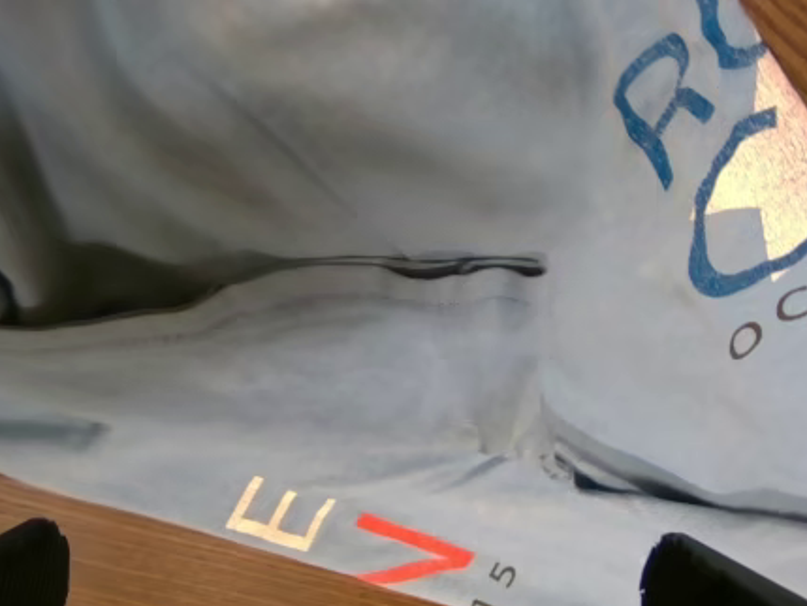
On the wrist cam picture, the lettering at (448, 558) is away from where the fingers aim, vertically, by 0.119 m down.
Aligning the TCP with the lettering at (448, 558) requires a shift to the right.
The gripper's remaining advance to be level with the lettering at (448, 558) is 0.114 m.
